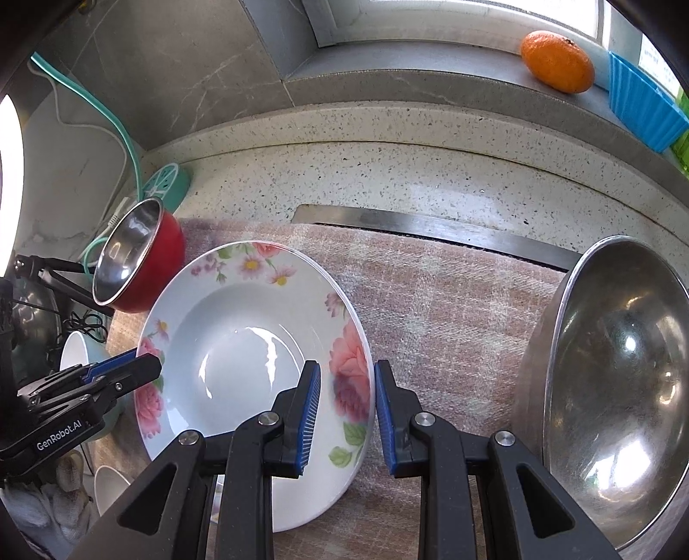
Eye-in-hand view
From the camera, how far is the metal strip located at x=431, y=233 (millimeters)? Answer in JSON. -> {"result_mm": 197}
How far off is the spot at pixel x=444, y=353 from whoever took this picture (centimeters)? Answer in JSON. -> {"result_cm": 14.0}
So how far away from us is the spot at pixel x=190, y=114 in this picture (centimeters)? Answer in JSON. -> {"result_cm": 26.0}
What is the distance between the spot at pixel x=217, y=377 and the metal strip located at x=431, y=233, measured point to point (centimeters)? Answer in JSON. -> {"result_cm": 19.2}
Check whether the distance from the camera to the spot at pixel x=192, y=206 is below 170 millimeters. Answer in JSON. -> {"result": false}
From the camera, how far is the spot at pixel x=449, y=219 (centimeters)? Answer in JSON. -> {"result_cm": 20.2}
